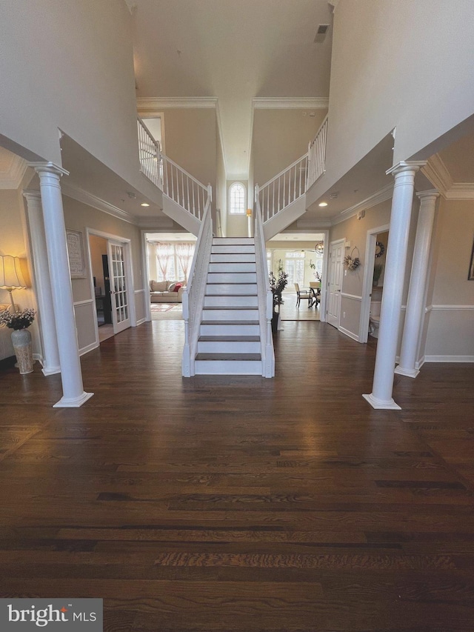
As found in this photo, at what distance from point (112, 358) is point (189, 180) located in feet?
14.8

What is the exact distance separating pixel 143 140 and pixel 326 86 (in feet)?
14.0

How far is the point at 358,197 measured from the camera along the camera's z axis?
4328 mm

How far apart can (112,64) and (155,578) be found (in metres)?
4.90

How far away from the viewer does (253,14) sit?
12.8ft

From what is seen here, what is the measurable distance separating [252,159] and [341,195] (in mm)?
3390

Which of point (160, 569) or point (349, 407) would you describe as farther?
point (349, 407)

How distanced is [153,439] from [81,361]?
2.50 m

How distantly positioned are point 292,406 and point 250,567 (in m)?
1.51

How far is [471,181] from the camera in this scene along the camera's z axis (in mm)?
3213

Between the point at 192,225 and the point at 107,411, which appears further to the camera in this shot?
the point at 192,225

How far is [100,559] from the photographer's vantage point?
1228mm

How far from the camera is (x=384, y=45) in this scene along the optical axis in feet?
7.82

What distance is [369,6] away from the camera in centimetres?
265

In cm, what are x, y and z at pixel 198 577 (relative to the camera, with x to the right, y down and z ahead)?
(-18, 121, 116)

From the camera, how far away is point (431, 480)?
171 centimetres

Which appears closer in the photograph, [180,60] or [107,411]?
[107,411]

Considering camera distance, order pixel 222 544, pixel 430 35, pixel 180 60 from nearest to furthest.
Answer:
pixel 222 544 < pixel 430 35 < pixel 180 60

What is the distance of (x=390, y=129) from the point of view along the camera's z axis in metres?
2.27

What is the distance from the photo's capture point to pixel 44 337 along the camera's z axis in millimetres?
3467

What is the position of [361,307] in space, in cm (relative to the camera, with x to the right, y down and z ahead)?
(240, -17, 485)

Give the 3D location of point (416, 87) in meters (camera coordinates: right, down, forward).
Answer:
(1.41, -1.79, 1.98)

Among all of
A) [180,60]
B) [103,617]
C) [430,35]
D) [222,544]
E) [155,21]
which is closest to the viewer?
[103,617]
